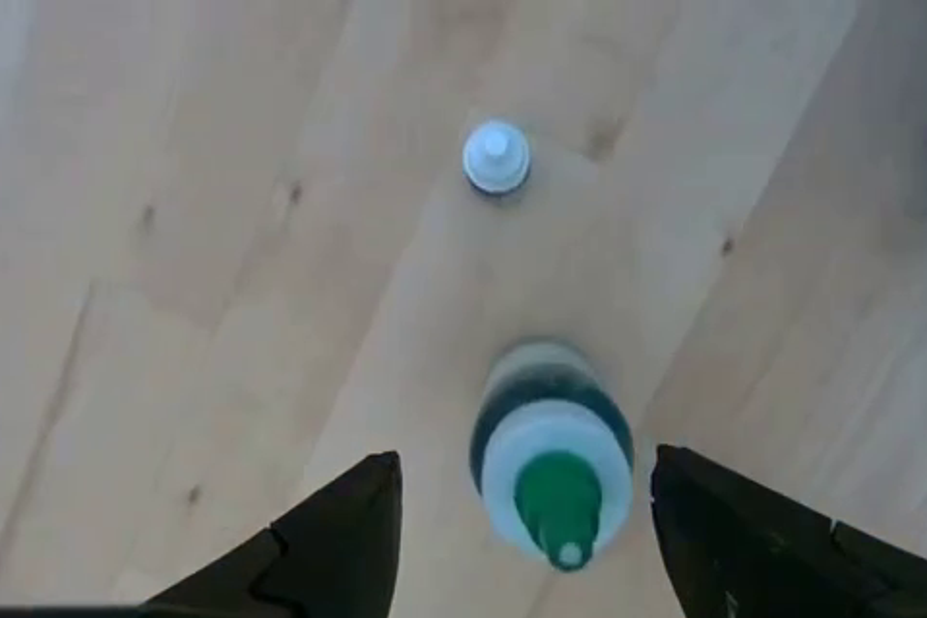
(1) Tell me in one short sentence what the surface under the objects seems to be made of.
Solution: The surface seems to be made of wood.
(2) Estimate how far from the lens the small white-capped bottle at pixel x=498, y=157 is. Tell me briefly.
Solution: Close to 172 mm.
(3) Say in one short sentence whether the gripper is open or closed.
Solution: The gripper is open.
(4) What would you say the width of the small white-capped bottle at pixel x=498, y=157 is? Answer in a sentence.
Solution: That'd be about 19 mm.
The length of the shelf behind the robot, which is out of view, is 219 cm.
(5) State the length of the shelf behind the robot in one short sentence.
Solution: The shelf behind the robot is 219 cm long.
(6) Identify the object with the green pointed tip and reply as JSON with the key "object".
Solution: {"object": "bottle"}
